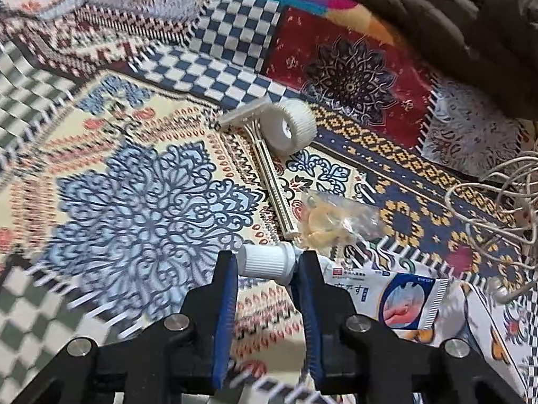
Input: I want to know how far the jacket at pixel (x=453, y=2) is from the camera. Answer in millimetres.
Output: 298 millimetres
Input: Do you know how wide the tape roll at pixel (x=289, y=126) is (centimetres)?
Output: 3.8 centimetres
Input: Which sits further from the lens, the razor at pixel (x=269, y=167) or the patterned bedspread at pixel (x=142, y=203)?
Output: the razor
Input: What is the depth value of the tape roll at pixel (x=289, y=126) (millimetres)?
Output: 218 millimetres
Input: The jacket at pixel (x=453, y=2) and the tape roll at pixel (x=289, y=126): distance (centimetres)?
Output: 28.0 centimetres
